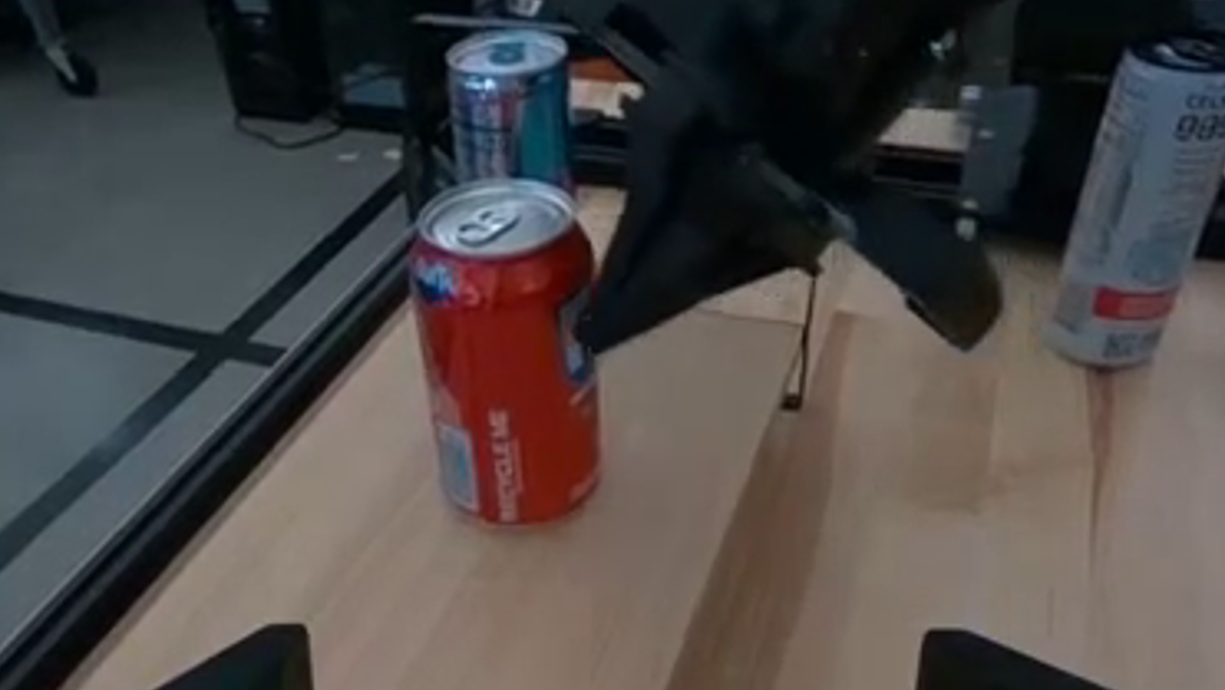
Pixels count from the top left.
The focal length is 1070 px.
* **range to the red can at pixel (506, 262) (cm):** 35.8
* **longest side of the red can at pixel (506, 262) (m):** 0.129
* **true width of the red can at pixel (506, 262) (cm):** 5.7
